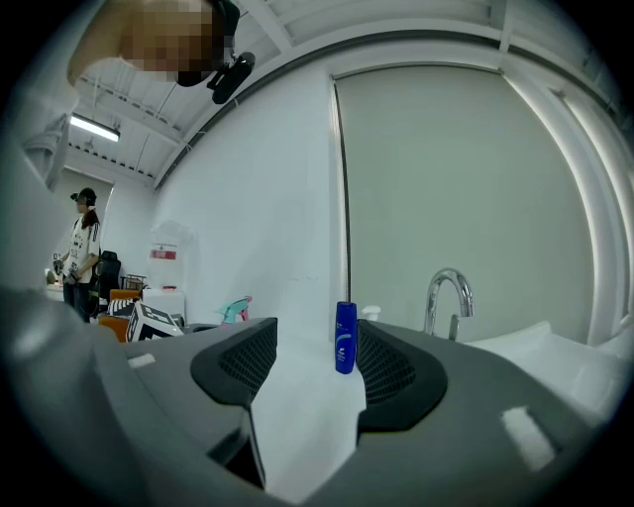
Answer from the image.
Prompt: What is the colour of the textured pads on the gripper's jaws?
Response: Black.

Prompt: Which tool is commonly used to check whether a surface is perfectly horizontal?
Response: A spirit level.

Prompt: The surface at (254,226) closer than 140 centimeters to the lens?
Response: Yes

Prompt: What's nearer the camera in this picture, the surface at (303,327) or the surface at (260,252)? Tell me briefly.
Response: Looks like the surface at (303,327).

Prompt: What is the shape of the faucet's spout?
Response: The spout is curved in an arch that bends over and points downward.

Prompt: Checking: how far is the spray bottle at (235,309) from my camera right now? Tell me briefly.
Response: About 25.8 centimeters.

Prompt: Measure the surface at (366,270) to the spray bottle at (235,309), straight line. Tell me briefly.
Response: roughly 43.8 centimeters

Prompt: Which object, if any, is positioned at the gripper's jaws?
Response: A bottle is positioned at the right jaw of the gripper.

